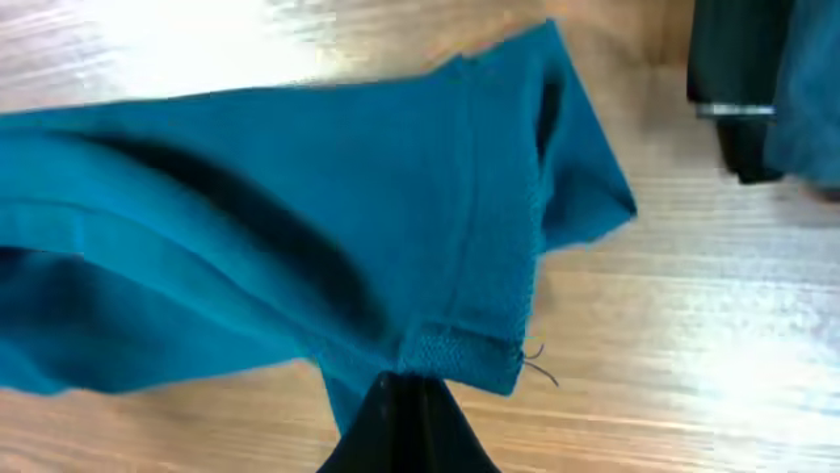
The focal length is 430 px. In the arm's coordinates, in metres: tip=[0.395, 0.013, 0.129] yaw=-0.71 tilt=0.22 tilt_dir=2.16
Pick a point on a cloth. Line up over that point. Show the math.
Cloth: at (803, 137)
Going straight down, the gripper lands at: (474, 207)
Error right in the picture ≈ 0.100 m
Error up in the picture ≈ 0.049 m
Picture right, in the arm's axes = (cos(yaw), sin(yaw)) = (cos(-0.71), sin(-0.71)) = (0.758, -0.652)
Picture up, in the arm's axes = (-sin(yaw), cos(yaw)) = (0.652, 0.758)
Move = error right × picture right + error up × picture up = 0.100 × (0.758, -0.652) + 0.049 × (0.652, 0.758) = (0.108, -0.028) m
Target = tip + move = (0.395, 0.013) + (0.108, -0.028) = (0.503, -0.015) m
Length of the move = √(0.108² + (-0.028)²) = 0.112 m
Already lined up (within 0.02 m)? 0.112 ≥ 0.02, so no
